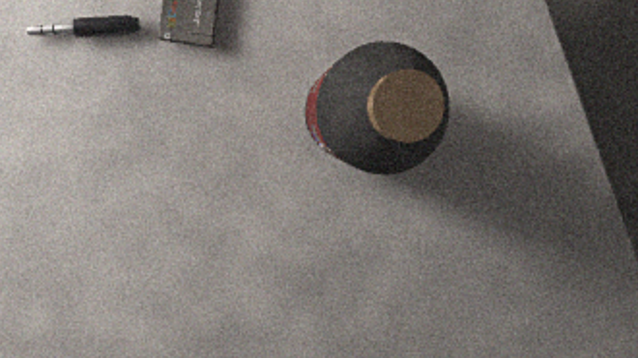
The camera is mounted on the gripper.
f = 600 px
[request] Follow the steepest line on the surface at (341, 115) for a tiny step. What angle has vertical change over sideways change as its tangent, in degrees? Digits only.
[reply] 59
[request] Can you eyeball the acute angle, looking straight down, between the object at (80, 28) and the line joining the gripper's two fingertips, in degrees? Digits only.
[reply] 6
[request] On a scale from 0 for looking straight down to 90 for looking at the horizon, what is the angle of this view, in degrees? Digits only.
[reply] 7
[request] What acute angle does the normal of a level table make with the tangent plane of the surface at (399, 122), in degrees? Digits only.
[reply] 90
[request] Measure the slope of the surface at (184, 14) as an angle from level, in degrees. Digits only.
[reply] 0
